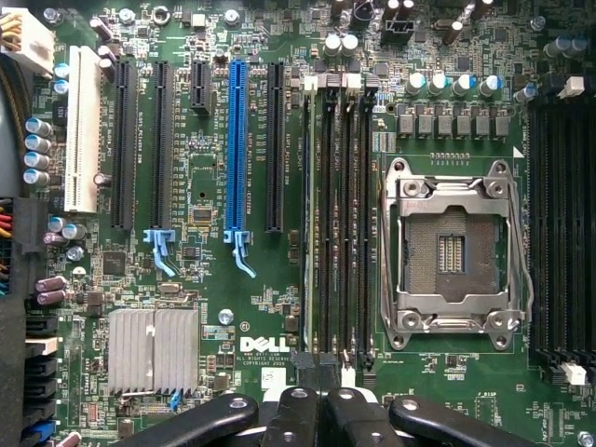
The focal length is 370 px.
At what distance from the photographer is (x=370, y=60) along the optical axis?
0.203 m

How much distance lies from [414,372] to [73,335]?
18.7 centimetres

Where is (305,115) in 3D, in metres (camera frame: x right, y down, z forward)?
(0.005, -0.061, 0.198)

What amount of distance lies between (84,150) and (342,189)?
13.7 centimetres

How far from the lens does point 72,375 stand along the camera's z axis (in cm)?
19.7

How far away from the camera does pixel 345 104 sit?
19.6cm

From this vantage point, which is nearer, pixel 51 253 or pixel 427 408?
pixel 427 408

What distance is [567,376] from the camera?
18.3cm

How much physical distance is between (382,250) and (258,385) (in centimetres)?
9.8

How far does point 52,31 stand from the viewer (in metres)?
0.202

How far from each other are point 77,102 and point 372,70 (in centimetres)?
15.8

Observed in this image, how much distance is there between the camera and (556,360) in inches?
7.32

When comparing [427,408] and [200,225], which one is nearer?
[427,408]

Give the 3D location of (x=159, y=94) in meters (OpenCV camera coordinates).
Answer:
(-0.073, -0.071, 0.194)

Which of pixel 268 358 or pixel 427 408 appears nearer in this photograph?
pixel 427 408

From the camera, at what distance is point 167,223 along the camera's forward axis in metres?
0.195

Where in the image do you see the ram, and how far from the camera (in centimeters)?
(307, 233), 19.7 centimeters

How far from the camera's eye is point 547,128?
0.200 m
